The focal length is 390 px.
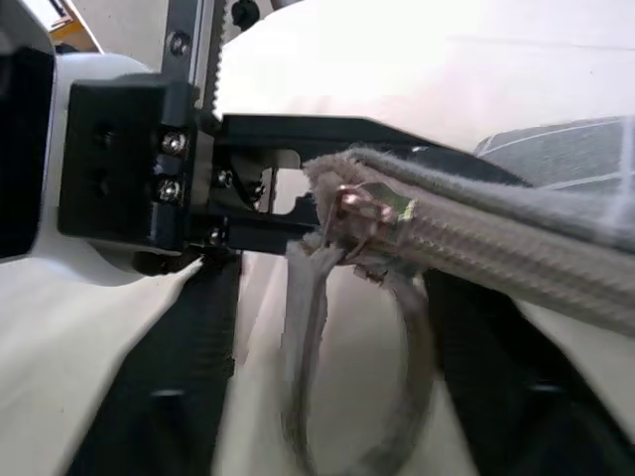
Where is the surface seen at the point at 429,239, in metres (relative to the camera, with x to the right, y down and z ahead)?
(0.018, 0.000, 0.062)

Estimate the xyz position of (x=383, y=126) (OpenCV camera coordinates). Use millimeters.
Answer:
(15, -24, 85)

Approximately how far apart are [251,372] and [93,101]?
10.2 cm

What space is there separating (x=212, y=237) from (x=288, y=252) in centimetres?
2.2

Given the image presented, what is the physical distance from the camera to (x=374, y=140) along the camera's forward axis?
86 millimetres

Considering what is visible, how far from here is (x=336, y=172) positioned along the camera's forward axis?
76mm

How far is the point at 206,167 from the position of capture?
89 mm

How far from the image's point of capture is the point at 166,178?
8.3 centimetres

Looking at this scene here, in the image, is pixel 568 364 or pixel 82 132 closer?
pixel 568 364

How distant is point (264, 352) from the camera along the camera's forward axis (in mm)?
147

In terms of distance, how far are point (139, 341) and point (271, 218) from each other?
3.8 centimetres

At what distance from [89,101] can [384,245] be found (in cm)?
7.0

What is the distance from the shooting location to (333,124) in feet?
0.290

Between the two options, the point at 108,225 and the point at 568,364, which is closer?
the point at 568,364

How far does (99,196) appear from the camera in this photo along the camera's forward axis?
85 mm

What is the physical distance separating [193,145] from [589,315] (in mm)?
79

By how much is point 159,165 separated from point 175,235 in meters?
0.015

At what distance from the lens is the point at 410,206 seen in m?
0.063

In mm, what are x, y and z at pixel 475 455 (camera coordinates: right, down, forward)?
(26, 35, 63)

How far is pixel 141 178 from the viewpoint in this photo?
83mm

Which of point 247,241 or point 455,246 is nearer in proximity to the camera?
point 455,246
